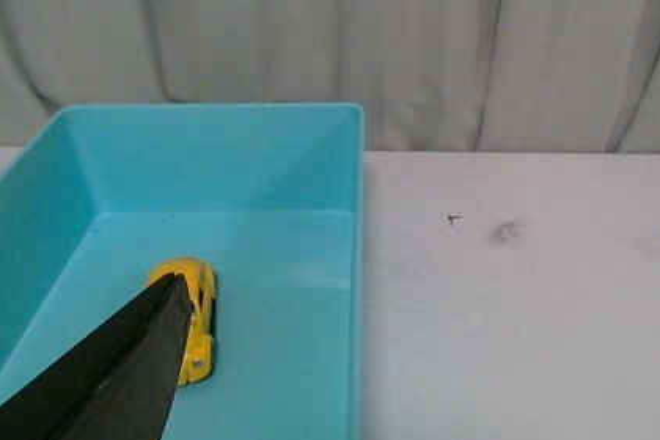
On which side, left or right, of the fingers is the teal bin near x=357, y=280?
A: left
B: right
A

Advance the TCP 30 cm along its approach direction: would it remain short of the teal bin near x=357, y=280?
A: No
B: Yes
A

